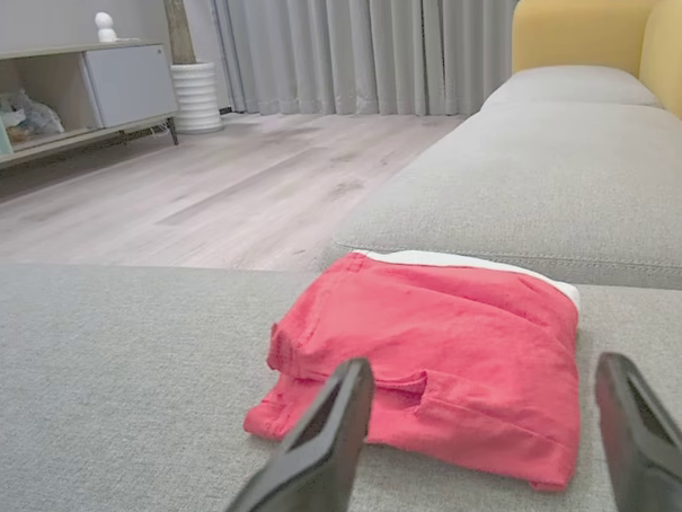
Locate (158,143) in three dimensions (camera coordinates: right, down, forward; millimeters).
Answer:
(-936, -578, 3343)

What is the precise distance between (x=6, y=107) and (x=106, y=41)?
2.139 ft

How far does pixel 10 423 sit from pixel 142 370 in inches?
2.59

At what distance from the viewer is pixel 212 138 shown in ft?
11.121

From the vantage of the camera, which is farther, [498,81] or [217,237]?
[498,81]

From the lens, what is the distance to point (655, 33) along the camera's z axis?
2.011m

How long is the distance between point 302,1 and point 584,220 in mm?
3631

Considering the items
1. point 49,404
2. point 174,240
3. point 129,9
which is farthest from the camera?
point 129,9

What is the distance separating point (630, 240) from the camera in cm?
55.2

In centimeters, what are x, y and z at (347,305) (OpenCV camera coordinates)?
(0.4, 2.6, 29.8)

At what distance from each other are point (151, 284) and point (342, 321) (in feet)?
0.866

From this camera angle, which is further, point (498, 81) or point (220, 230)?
point (498, 81)

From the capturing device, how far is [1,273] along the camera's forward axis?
1.900 ft

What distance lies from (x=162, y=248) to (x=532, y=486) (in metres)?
1.648

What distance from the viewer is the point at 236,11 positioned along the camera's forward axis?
4039 mm

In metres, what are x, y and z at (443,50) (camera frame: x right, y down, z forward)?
(0.648, -1.287, 3.609)

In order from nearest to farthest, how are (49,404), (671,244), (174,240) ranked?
(49,404) < (671,244) < (174,240)

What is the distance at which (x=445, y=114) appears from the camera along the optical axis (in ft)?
12.216

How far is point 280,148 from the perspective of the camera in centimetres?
303.1

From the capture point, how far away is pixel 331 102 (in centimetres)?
399.3

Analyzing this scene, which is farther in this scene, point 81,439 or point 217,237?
point 217,237

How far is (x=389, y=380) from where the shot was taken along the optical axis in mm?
245

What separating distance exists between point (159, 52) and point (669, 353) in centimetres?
315.7
